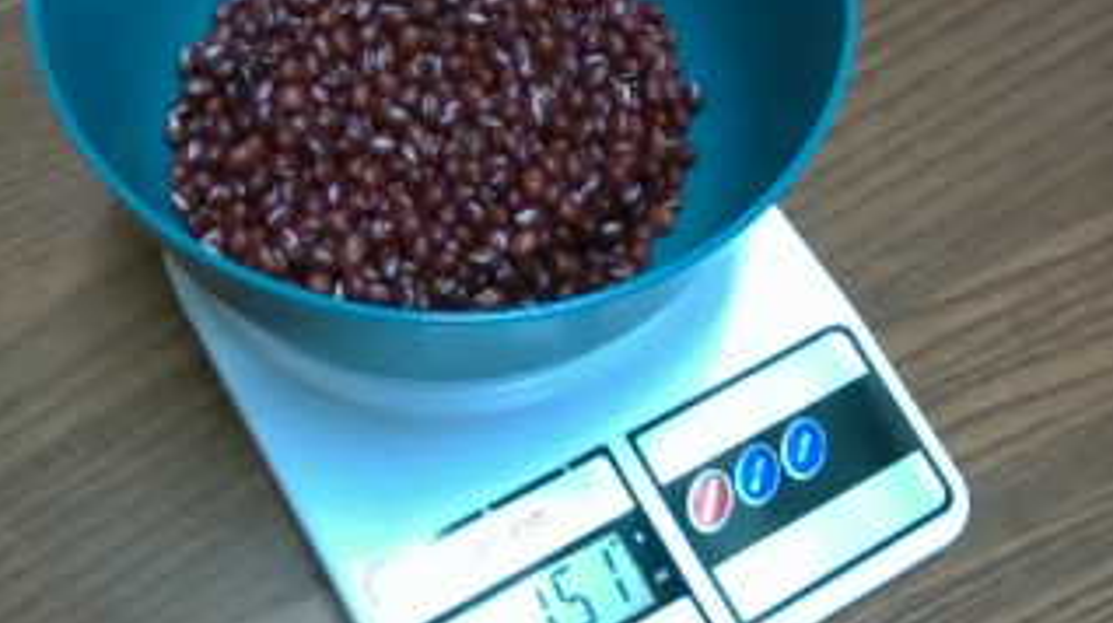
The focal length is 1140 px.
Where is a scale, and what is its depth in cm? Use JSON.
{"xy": [358, 460], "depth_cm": 27.3}
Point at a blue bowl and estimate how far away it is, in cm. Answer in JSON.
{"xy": [782, 5], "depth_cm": 25.5}
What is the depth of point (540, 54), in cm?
27.8
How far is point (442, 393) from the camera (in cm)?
26.0
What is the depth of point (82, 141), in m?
0.204
